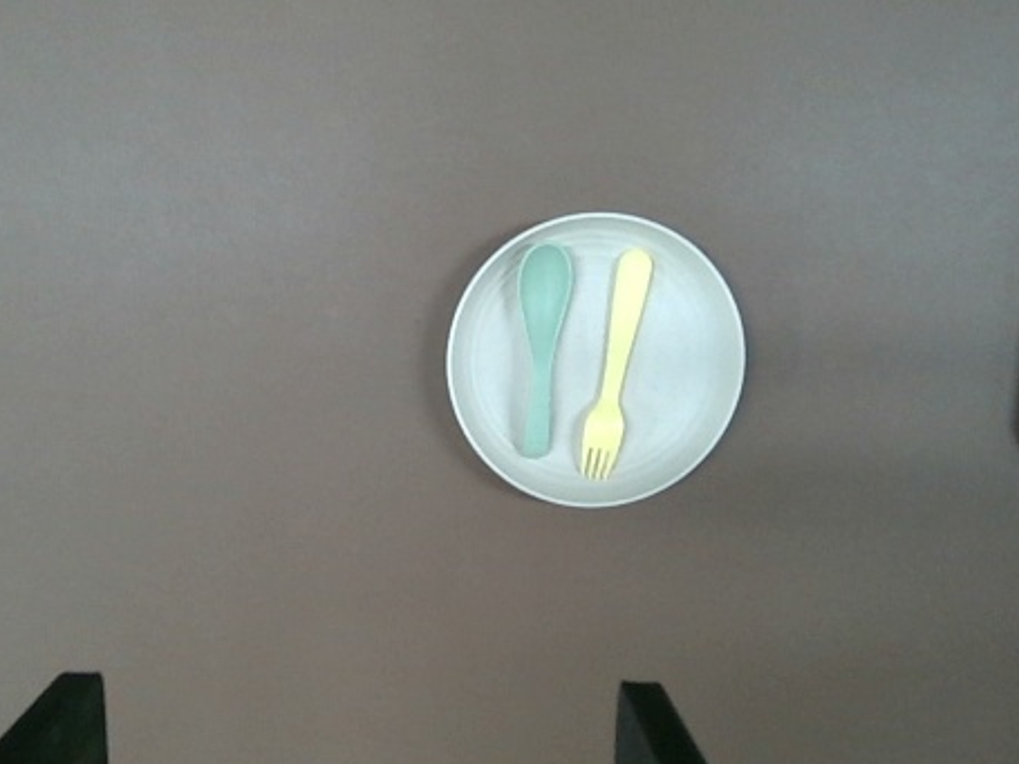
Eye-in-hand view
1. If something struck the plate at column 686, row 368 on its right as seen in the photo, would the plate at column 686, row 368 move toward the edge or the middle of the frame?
the middle
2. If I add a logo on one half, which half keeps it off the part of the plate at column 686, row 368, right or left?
left
